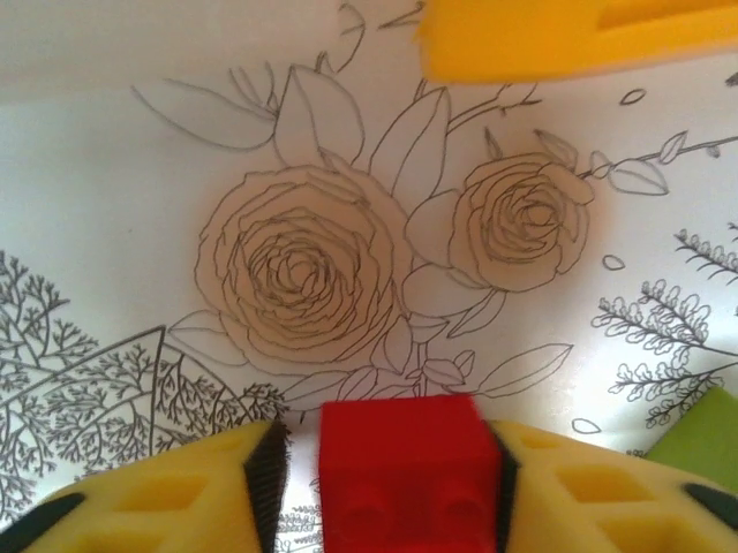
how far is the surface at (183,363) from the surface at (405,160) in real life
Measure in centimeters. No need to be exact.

6 centimeters

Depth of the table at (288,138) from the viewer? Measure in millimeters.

76 millimeters

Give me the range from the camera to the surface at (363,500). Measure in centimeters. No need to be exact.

7 centimeters

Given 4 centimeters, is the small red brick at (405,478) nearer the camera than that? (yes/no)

no

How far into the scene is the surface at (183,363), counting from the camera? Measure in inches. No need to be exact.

3 inches

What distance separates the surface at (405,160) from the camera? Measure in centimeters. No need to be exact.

8 centimeters

